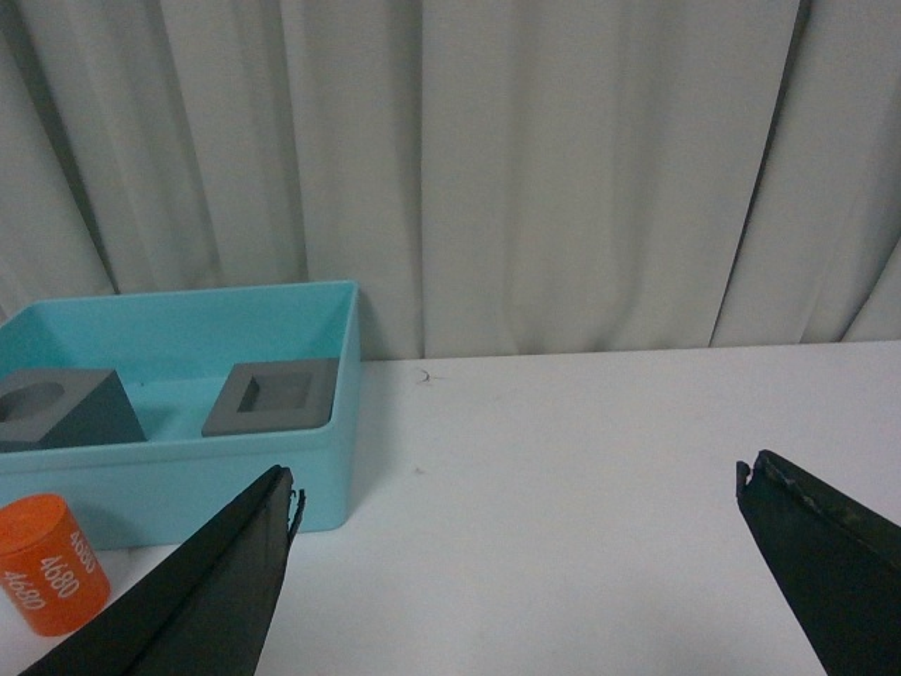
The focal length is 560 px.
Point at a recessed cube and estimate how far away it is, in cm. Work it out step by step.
Position in the image: (268, 395)
Endpoints: (217, 400), (334, 391)
Apparent size = √((334 - 217)² + (400 - 391)²) = 117 px
Physical size ≈ 8.8 cm
Depth = focal length × physical size / apparent size = 560 × 8.8 / 117 = 42.1 cm
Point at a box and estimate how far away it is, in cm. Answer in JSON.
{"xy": [138, 493], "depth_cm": 37.6}
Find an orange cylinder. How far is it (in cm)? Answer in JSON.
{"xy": [54, 580], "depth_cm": 33.2}
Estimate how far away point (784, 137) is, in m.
0.485
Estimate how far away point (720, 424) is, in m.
0.517
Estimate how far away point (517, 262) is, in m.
0.562
